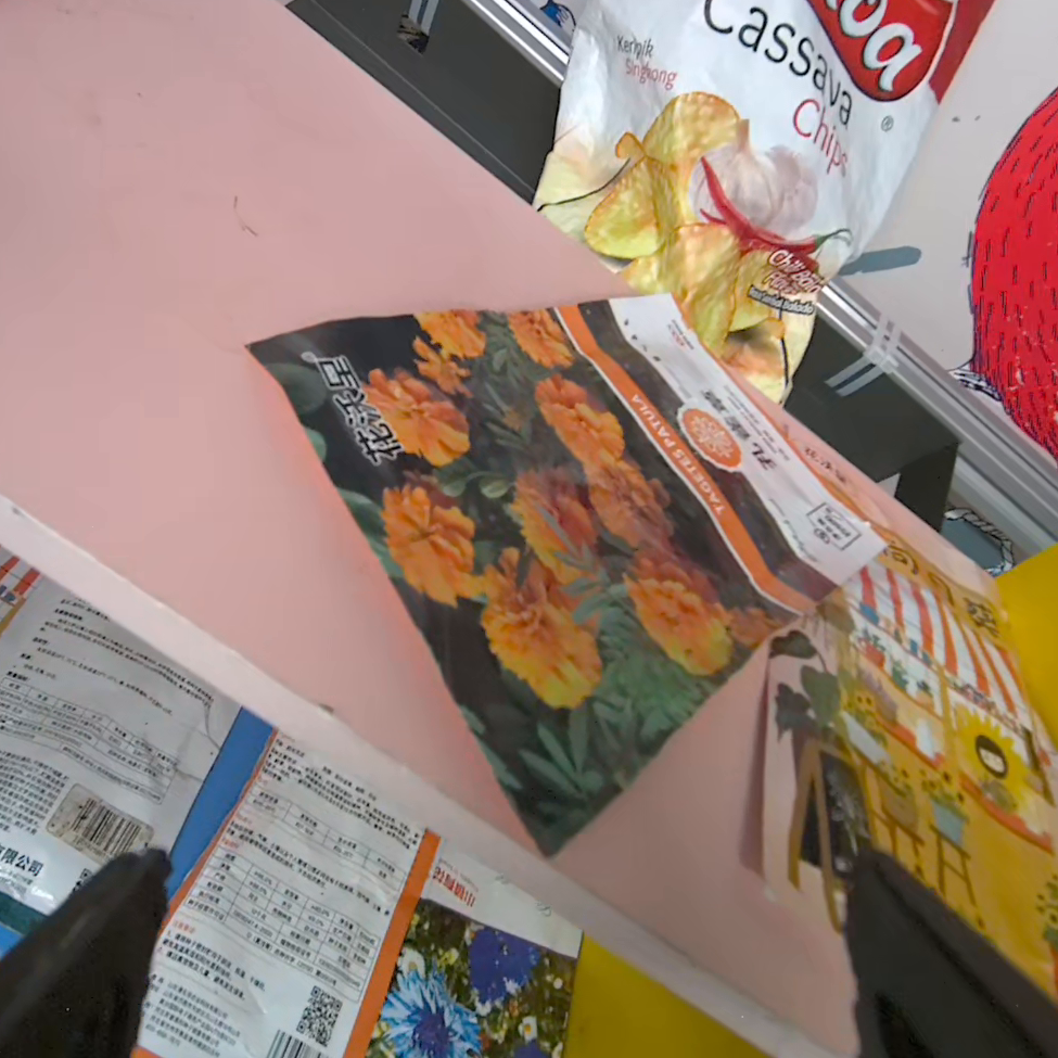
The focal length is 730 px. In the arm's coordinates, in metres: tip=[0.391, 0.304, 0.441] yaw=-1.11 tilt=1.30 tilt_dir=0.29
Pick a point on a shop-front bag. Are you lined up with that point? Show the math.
Shop-front bag: pixel (938, 729)
Spot straight below the gripper: (434, 923)
Gap right in the picture: about 0.146 m
Gap up in the picture: about 0.064 m
Picture right, in the arm's axes = (cos(yaw), sin(yaw)) = (cos(-1.11), sin(-1.11)) = (0.445, -0.896)
Picture up, in the arm's axes = (-sin(yaw), cos(yaw)) = (0.896, 0.445)
Move = gap right * picture right + gap up * picture up = 0.146 * (0.445, -0.896) + 0.064 * (0.896, 0.445) = (0.122, -0.102) m
New position = tip + move = (0.391, 0.304) + (0.122, -0.102) = (0.513, 0.202) m
Distance to move = sqrt(0.122^2 + (-0.102)^2) = 0.159 m
Lined up (within 0.02 m)? 0.159 >= 0.02, so no
